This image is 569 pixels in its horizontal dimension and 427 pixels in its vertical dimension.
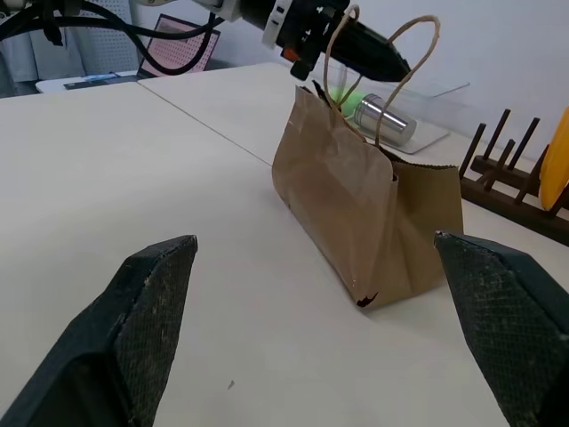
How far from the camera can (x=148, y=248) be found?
0.085 m

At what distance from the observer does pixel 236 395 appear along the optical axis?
215mm

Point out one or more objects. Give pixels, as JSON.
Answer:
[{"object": "metal cylinder", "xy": [388, 120]}]

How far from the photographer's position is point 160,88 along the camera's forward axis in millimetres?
671

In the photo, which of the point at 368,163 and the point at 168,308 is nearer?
the point at 168,308

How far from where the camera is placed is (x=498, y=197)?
1.406 ft

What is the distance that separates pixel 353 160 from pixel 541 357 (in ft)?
0.739

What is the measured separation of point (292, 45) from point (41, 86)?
1172 mm

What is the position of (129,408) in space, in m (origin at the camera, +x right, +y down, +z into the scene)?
(-0.027, 0.035, 0.062)

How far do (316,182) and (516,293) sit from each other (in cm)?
26.4

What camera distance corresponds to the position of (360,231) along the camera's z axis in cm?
27.2

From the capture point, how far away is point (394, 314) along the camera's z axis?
0.281 metres

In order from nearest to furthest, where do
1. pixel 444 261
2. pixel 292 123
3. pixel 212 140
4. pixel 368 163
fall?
pixel 444 261, pixel 368 163, pixel 292 123, pixel 212 140

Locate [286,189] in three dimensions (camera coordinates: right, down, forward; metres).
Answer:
(0.006, -0.028, 0.376)

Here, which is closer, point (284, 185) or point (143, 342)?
point (143, 342)

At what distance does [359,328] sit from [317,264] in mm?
73

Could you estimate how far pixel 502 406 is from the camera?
7.3 centimetres

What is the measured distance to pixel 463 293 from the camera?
88mm
